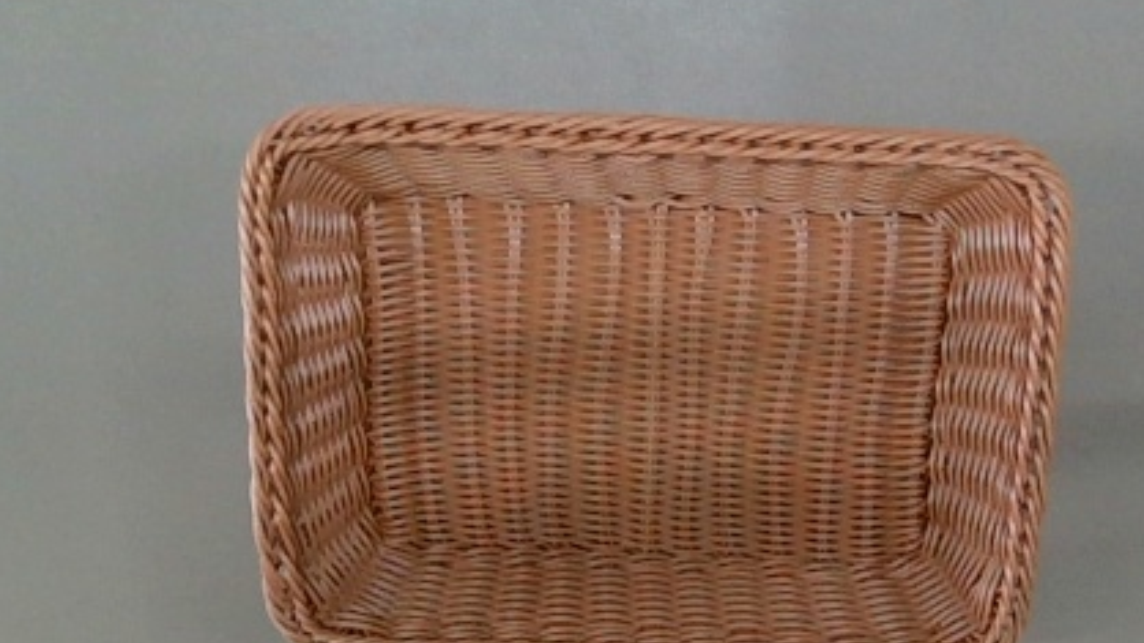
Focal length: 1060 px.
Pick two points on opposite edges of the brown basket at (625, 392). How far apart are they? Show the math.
Physical span ~ 34.0 cm
Opposite edges: (250, 379), (1052, 411)
Apparent span = sqrt((1052 - 250)**2 + (411 - 379)**2) = 803 px
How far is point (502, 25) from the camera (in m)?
0.476
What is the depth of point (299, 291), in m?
0.457
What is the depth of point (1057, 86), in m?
0.484
